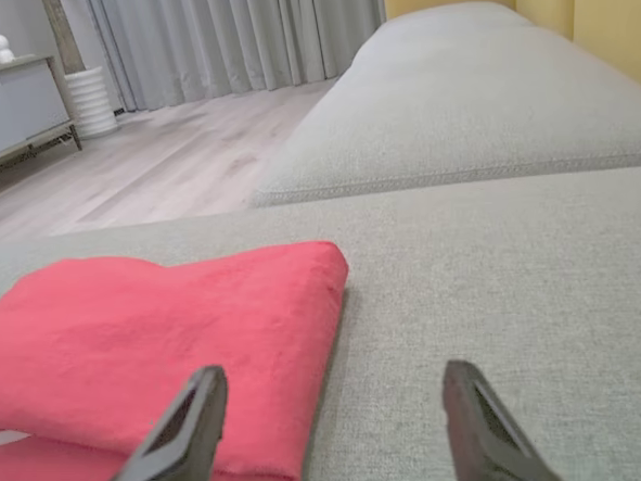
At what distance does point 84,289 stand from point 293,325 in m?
0.11

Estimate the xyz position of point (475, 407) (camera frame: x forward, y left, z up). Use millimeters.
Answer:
(89, -27, -29)

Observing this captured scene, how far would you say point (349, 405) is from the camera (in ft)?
0.71

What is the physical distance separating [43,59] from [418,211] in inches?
119.64

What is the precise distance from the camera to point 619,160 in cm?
57.6

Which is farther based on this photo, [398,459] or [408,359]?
[408,359]

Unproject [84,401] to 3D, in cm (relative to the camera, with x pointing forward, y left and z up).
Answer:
(20.1, 9.3, -6.2)

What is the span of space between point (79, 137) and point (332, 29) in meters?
1.69

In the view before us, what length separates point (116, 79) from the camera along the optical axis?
13.151ft

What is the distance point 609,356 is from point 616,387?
1.9cm

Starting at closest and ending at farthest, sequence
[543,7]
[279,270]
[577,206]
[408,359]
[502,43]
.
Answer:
[408,359], [279,270], [577,206], [502,43], [543,7]

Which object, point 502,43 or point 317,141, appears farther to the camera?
point 502,43

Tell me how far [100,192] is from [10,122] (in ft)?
2.63

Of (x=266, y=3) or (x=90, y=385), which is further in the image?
(x=266, y=3)

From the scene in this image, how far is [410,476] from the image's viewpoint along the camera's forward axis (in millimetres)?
181

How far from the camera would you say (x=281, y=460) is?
0.574ft

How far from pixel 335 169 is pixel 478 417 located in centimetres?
58.7

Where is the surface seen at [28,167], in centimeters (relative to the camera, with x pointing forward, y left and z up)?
(294.0, 154.7, 37.7)

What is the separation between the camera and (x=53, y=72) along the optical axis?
297.2 centimetres

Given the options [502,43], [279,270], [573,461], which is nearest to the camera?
[573,461]

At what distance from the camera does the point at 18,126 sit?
265.3 centimetres

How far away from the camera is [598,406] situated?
0.19m

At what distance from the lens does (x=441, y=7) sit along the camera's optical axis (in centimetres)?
248.1
